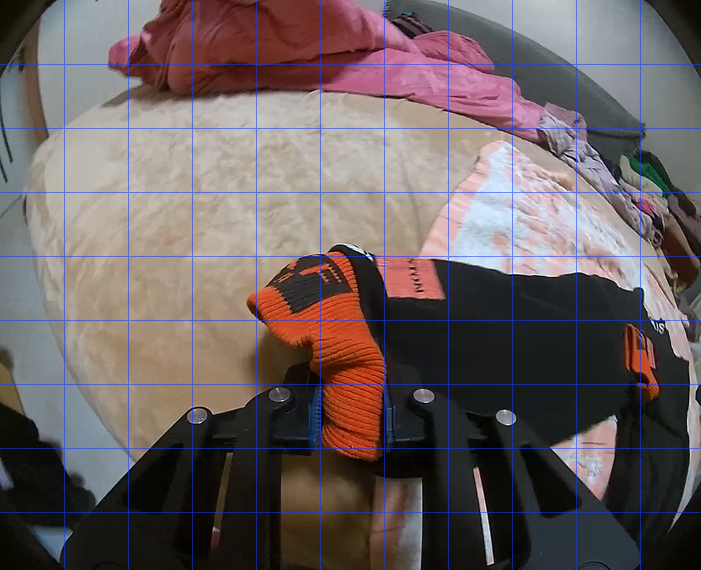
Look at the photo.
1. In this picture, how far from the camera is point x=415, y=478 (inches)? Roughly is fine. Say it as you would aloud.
four inches
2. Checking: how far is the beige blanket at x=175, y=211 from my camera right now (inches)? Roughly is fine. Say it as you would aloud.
seven inches
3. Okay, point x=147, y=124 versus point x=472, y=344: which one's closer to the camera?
point x=472, y=344
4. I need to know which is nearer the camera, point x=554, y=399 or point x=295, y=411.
point x=295, y=411
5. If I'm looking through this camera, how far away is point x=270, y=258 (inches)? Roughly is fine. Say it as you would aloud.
six inches
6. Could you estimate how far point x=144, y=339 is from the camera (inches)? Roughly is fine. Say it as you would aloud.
five inches
